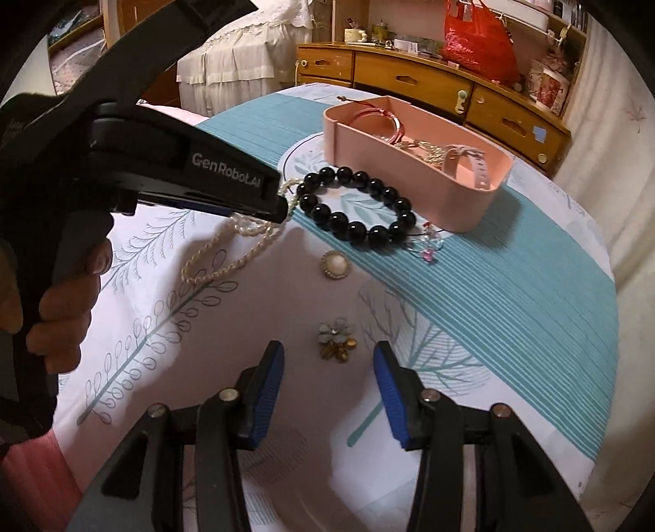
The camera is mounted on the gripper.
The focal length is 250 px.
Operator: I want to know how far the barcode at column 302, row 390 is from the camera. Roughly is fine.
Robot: no barcode visible
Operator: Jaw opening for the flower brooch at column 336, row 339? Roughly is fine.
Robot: about 19 mm
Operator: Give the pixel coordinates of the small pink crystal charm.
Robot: column 428, row 245
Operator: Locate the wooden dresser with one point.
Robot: column 409, row 77
